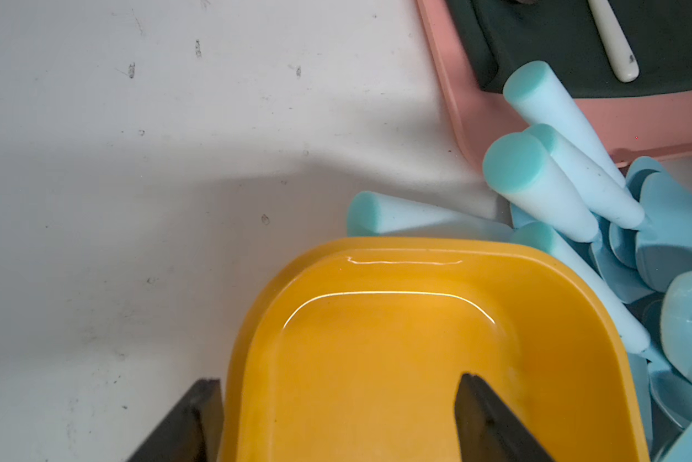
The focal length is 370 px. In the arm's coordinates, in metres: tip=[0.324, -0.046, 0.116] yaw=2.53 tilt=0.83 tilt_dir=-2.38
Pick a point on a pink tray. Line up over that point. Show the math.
Pink tray: pixel (690, 116)
Spot straight below the gripper: (300, 358)
Error right in the picture ≈ 0.305 m
Error up in the picture ≈ 0.158 m
Picture right, in the arm's axes = (cos(yaw), sin(yaw)) = (cos(2.53), sin(2.53)) = (-0.819, 0.574)
Picture up, in the arm's axes = (-sin(yaw), cos(yaw)) = (-0.574, -0.819)
Move = error right × picture right + error up × picture up = 0.305 × (-0.819, 0.574) + 0.158 × (-0.574, -0.819) = (-0.340, 0.046) m
New position = tip + move = (0.324, -0.046) + (-0.340, 0.046) = (-0.016, 0.000) m
Length of the move = √((-0.340)² + 0.046²) = 0.343 m
Already lined up (within 0.02 m)? 0.343 ≥ 0.02, so no
